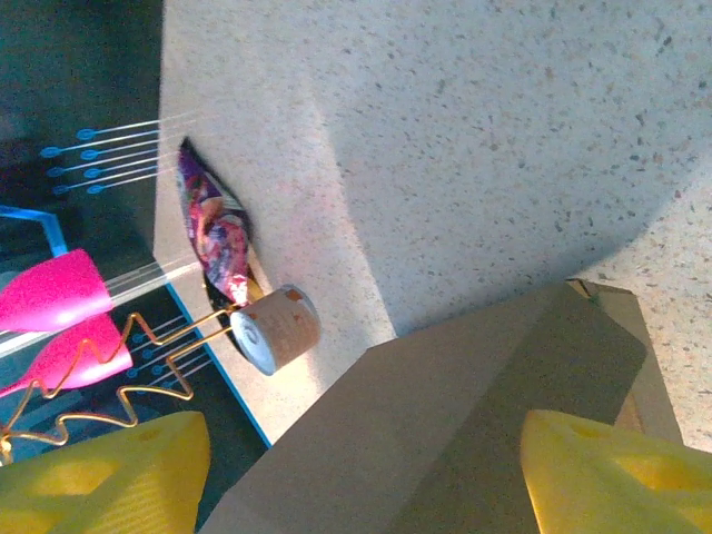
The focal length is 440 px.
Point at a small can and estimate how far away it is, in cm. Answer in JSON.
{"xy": [275, 328], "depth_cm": 42.0}
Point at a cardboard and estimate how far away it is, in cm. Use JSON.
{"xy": [406, 447], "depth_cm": 15.3}
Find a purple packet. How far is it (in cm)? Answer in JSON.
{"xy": [216, 219], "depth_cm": 44.5}
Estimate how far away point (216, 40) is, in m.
0.38
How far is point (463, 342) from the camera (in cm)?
21.6
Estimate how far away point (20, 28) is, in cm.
36.5
